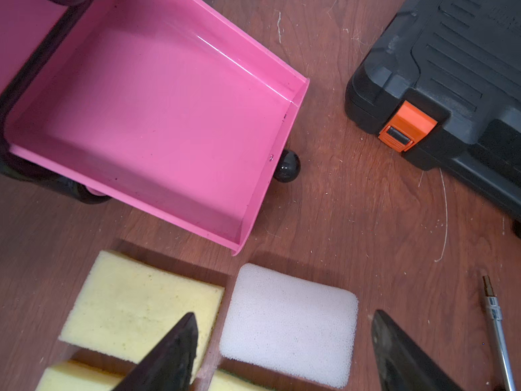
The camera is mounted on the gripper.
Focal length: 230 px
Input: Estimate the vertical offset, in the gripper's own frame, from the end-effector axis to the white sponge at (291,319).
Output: down by 0.090 meters
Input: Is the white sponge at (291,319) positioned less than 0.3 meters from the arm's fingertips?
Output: yes
